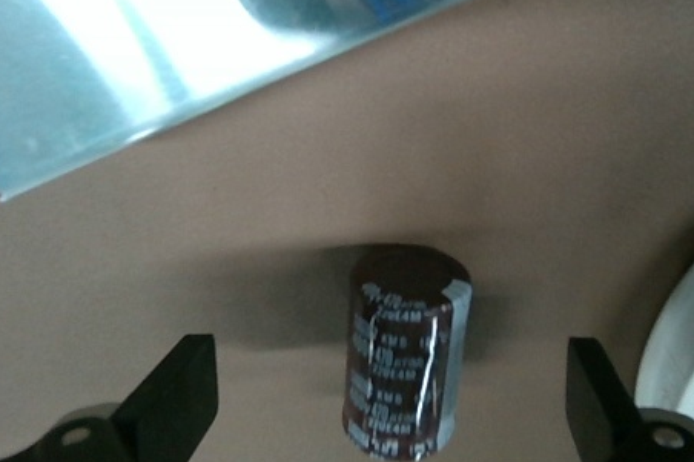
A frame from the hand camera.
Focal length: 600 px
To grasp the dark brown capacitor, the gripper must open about 2.8 centimeters.
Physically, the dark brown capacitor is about 5.3 centimeters in length.
